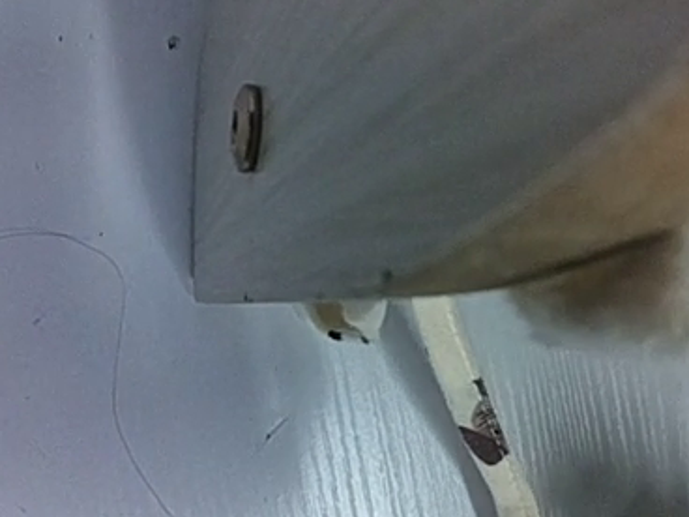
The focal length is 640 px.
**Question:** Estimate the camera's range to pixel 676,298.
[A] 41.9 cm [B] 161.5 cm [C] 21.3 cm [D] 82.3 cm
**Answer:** C

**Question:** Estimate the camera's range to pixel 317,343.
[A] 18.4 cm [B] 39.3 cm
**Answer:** A

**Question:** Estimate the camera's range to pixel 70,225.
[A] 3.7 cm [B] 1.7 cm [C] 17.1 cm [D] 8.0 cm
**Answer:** C

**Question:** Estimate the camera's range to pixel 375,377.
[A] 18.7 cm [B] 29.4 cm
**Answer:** A

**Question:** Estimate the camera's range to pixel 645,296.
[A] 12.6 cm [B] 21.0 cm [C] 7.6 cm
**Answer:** B

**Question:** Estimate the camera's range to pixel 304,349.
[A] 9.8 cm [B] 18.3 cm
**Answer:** B

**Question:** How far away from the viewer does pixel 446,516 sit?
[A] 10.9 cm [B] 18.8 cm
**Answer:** B

